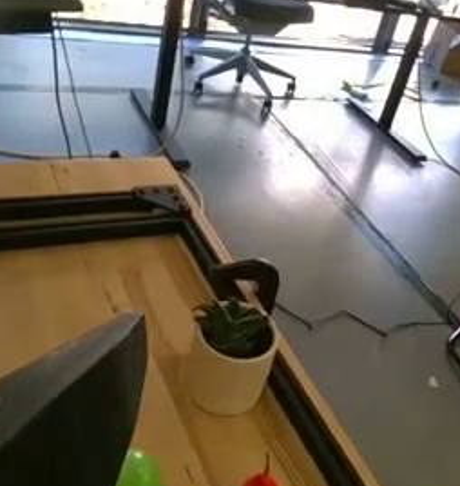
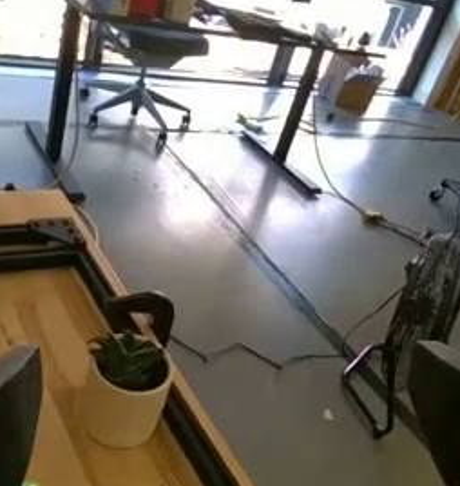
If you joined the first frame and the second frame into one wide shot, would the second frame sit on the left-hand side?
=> no
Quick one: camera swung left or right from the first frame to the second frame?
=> right
